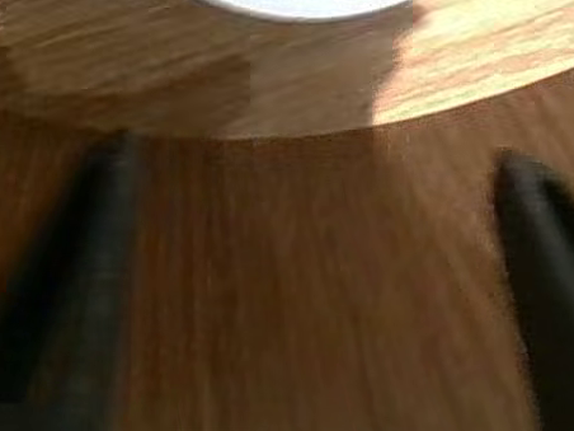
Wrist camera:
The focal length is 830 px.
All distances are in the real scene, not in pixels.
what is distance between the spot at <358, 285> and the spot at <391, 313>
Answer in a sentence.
The spot at <358, 285> and the spot at <391, 313> sit about 0.010 m from each other.
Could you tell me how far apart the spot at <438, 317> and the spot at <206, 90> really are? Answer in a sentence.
Measured point to point, the spot at <438, 317> and the spot at <206, 90> are 0.081 m apart.
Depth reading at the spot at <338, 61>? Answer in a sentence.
Seen from the camera, the spot at <338, 61> lies at a depth of 0.202 m.
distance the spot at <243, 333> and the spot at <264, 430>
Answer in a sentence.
Between the spot at <243, 333> and the spot at <264, 430>, the distance is 0.023 m.
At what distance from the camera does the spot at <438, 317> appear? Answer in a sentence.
The distance from the camera to the spot at <438, 317> is 0.163 m.
